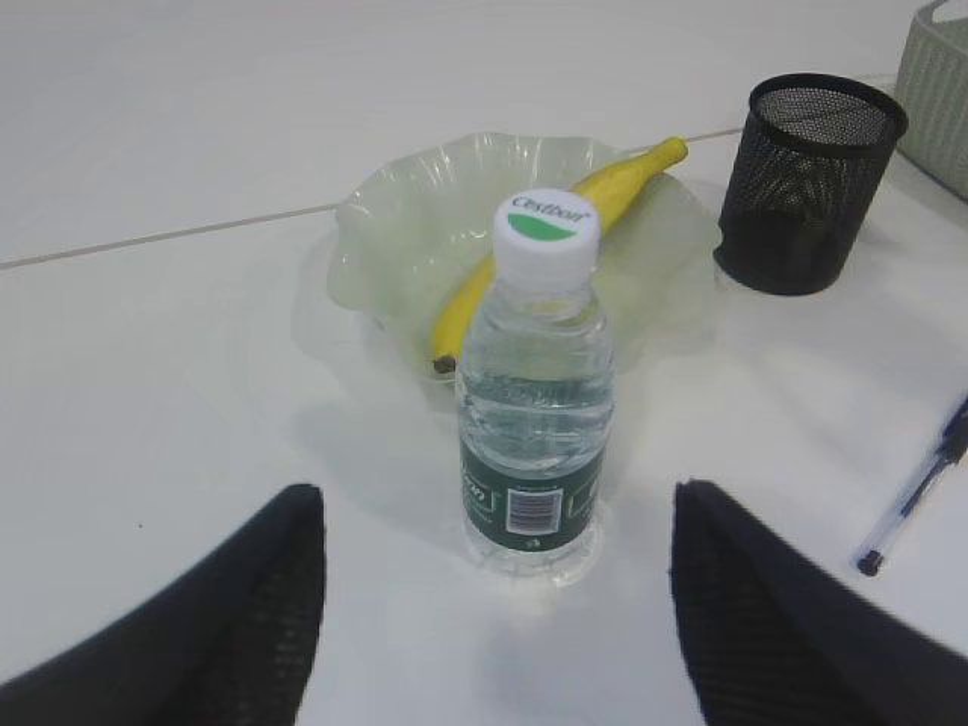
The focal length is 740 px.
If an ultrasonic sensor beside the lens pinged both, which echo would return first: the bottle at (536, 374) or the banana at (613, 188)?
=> The bottle
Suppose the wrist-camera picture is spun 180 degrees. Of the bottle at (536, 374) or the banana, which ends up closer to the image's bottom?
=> The banana
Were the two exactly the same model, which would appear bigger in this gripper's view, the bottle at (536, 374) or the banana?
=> The bottle
